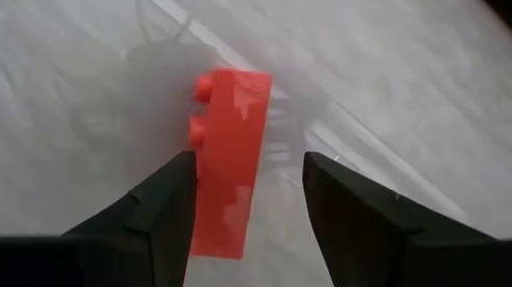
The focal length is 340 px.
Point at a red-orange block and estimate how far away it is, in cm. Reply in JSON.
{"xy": [234, 91], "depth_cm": 10.7}
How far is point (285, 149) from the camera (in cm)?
15.0
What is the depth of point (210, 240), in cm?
11.0
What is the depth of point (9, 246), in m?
0.034
